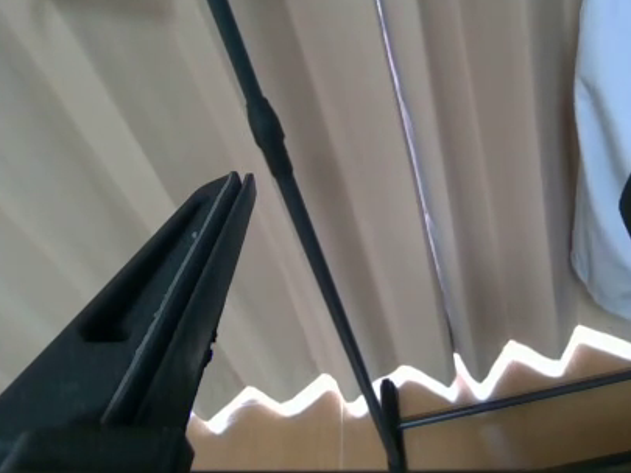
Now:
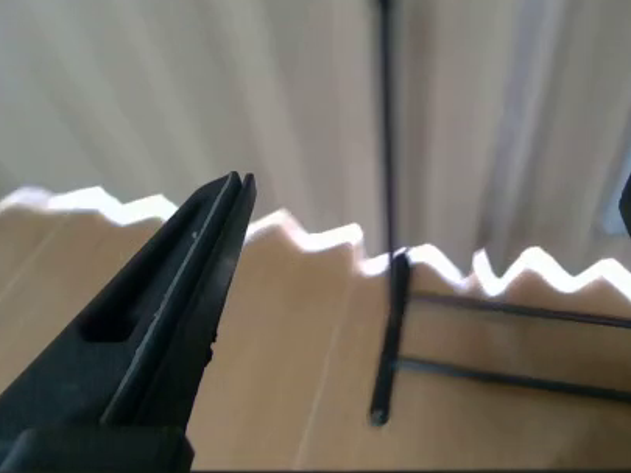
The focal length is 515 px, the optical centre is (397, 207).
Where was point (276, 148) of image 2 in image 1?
[227, 322]
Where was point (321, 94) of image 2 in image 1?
[255, 259]
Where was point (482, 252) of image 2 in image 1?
[458, 358]
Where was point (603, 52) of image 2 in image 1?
[491, 147]
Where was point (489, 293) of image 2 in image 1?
[479, 397]
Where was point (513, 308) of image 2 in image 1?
[504, 402]
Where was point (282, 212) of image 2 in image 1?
[253, 389]
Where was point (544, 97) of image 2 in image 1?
[456, 199]
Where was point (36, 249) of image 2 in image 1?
out of view
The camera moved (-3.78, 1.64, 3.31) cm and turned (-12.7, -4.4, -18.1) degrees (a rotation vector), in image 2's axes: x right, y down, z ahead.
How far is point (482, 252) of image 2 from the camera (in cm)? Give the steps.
Same point in image 1: (458, 358)
Lens distortion: small
Corrected for the turn = (458, 358) rotated by (12.7, 4.4, 18.1) degrees = (464, 259)
Disparity in x = 464 - 482 = -18 px
Pixels from centre = 464 - 397 = 67 px
Depth = (focal length * move right - pixels from centre * move ahead) / disparity = (515 * (-3.78) - 67 * 3.31) / (-18) = (-1946.7 - 221.77) / (-18) = -2168.47 / (-18) = 120.5 cm
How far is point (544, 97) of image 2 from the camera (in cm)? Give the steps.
Same point in image 1: (456, 199)
Lens distortion: small
Corrected for the turn = (456, 199) rotated by (12.7, 4.4, 18.1) degrees = (516, 110)
Disparity in x = 516 - 544 = -28 px
Pixels from centre = 516 - 397 = 119 px
Depth = (focal length * move right - pixels from centre * move ahead) / disparity = (515 * (-3.78) - 119 * 3.31) / (-28) = (-1946.7 - 393.89) / (-28) = -2340.59 / (-28) = 83.6 cm
